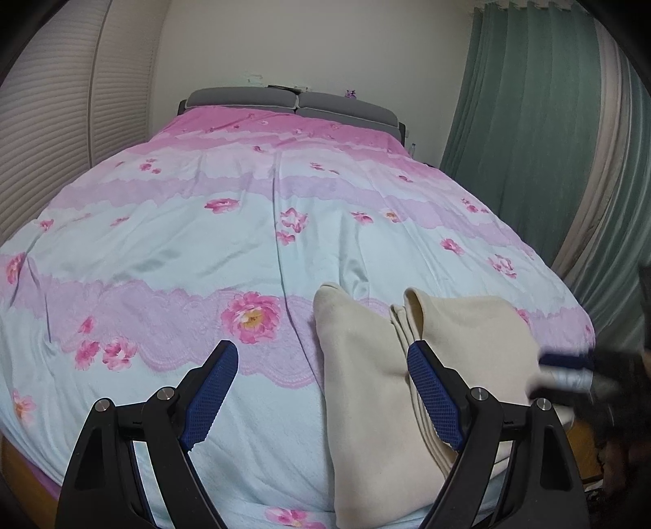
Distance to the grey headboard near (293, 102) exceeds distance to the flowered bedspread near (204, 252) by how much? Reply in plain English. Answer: The camera's distance to the grey headboard near (293, 102) is greater than its distance to the flowered bedspread near (204, 252) by 1.262 m.
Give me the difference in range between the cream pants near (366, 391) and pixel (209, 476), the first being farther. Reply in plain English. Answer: The extra depth of the cream pants near (366, 391) over pixel (209, 476) is 0.071 m.
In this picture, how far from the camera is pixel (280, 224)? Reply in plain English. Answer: The camera sees pixel (280, 224) at a depth of 0.435 m.
